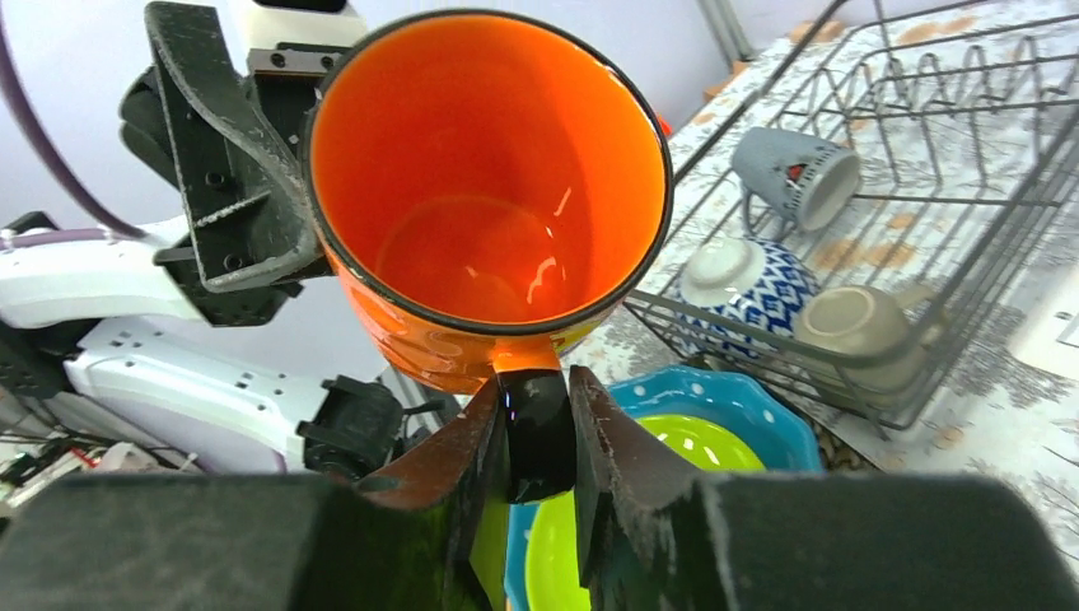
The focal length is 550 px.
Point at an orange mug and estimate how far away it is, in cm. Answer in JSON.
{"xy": [485, 153], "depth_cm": 17.4}
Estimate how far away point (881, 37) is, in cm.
66.0
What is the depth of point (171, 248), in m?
0.34
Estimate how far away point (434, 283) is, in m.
0.17
